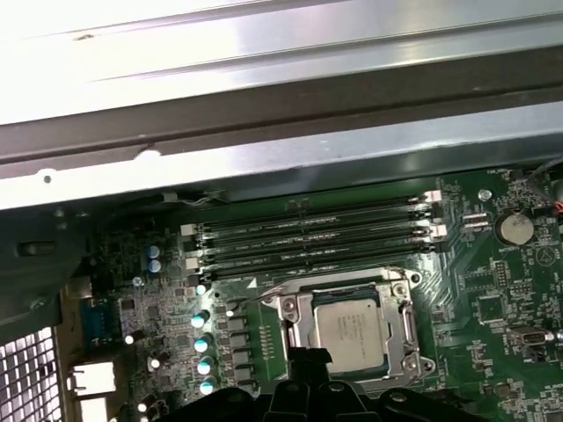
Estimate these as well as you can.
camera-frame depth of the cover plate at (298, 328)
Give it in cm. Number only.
21.5
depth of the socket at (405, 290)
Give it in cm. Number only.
21.5
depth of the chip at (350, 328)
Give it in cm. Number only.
21.3
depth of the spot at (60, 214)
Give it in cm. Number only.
15.8
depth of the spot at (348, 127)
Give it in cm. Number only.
7.5
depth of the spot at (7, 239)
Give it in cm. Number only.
13.1
